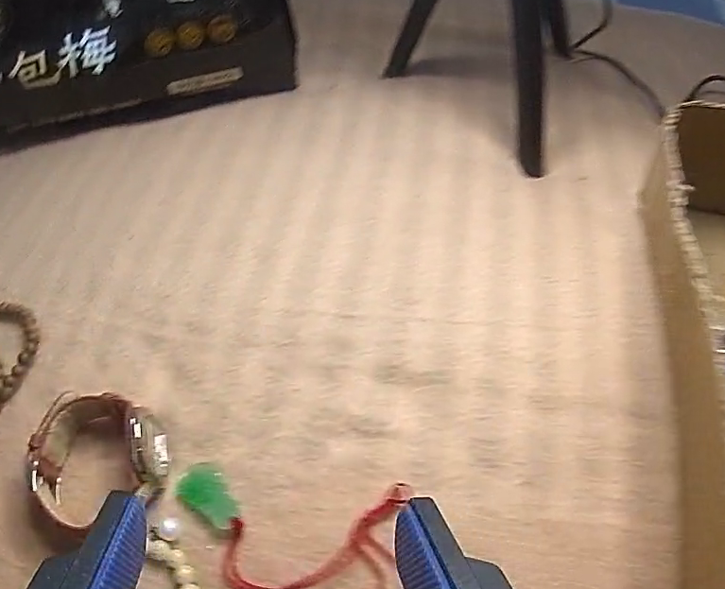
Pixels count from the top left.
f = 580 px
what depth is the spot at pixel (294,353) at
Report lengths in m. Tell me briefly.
The range from the camera to the spot at pixel (294,353) is 0.240 meters.
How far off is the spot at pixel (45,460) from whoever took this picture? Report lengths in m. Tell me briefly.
Looking through the camera, the spot at pixel (45,460) is about 0.202 meters away.
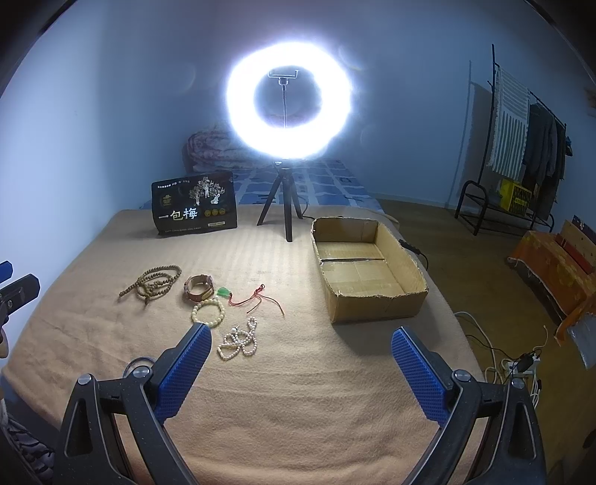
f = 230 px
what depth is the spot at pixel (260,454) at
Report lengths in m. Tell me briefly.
The range from the camera to the spot at pixel (260,454) is 0.186 meters.
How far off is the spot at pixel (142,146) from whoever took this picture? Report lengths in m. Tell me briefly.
Looking through the camera, the spot at pixel (142,146) is about 0.737 meters away.
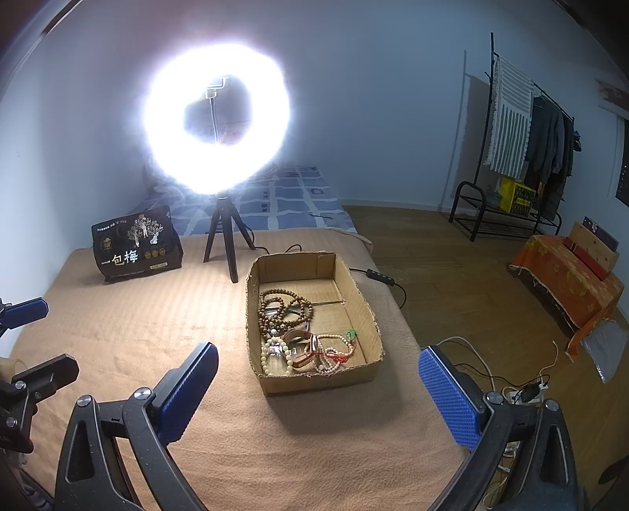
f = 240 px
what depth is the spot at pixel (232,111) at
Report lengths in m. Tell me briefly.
The range from the camera to the spot at pixel (232,111) is 0.344 meters.
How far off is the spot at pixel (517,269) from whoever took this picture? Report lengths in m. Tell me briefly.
Looking through the camera, the spot at pixel (517,269) is about 1.171 meters away.
